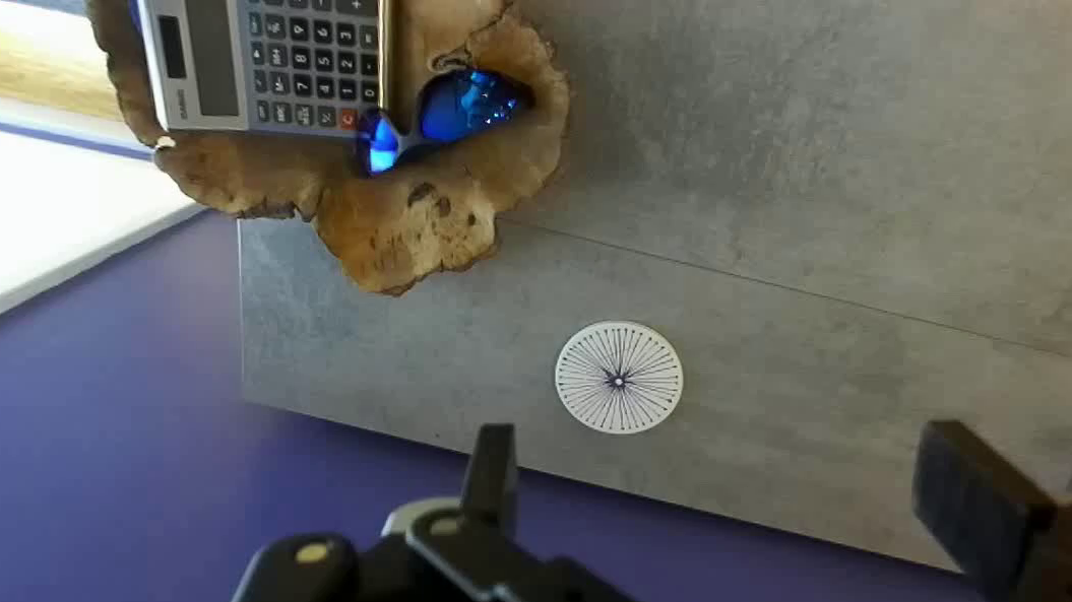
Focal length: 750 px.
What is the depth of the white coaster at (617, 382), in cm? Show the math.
Actual span ≈ 10.4 cm
Opposite edges: (555, 374), (683, 381)
Span in pixels = sqrt((683 - 555)^2 + (381 - 374)^2) = 128 px
Distance from the camera = focal length * actual span / span in pixels = 750 * 10.4 / 128 = 60.9 cm
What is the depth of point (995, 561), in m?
0.131
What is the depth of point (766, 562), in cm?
65.8
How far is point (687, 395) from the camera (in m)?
0.614
